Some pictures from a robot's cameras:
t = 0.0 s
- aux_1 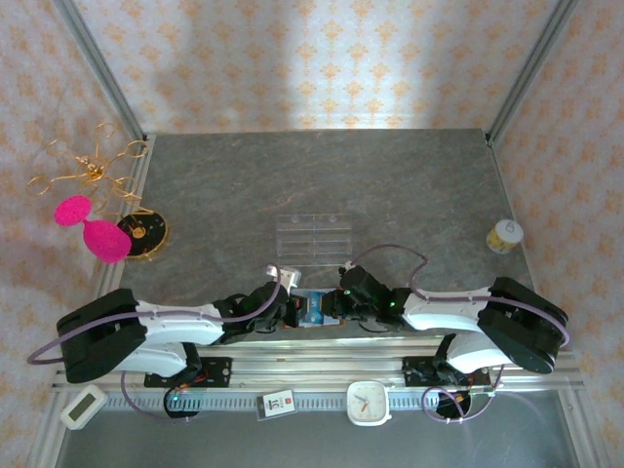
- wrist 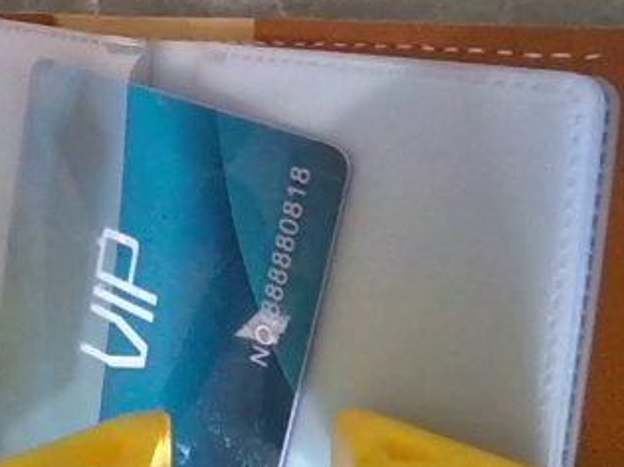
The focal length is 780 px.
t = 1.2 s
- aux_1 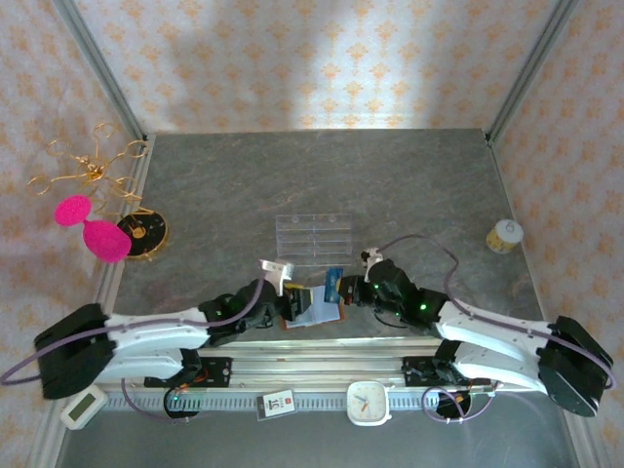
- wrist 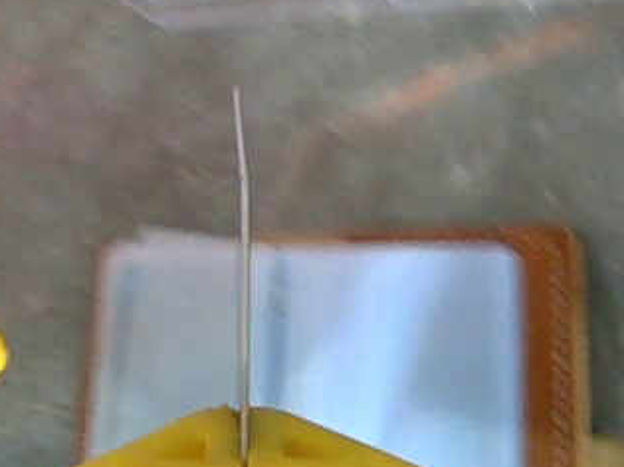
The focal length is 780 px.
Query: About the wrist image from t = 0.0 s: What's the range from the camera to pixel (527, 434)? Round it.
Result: Roughly 9 centimetres from the viewpoint.
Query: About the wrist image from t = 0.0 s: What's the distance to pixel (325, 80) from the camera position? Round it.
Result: 9 centimetres or so.
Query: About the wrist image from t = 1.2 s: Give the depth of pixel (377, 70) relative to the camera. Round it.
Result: Looks like 20 centimetres.
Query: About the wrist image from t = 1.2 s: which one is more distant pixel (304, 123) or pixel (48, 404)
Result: It's pixel (48, 404).
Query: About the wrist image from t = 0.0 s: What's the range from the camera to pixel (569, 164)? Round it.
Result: Somewhere near 8 centimetres.
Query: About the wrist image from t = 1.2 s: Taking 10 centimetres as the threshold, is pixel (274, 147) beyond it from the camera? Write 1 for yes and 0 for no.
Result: 1
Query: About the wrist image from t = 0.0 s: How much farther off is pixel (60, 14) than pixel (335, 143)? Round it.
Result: It's 3 centimetres farther away.
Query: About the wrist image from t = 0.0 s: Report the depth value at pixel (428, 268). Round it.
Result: It's 9 centimetres away.
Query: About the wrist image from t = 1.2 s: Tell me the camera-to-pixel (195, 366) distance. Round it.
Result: Depth: 22 centimetres.
